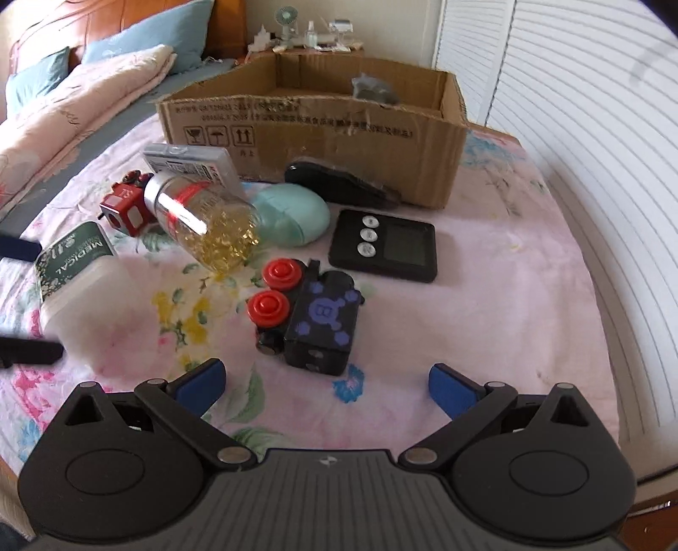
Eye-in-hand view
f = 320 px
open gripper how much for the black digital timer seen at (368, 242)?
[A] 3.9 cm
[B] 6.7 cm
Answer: B
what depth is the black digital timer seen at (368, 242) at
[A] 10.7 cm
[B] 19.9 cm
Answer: B
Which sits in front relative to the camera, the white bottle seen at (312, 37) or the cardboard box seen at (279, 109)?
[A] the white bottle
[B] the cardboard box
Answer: B
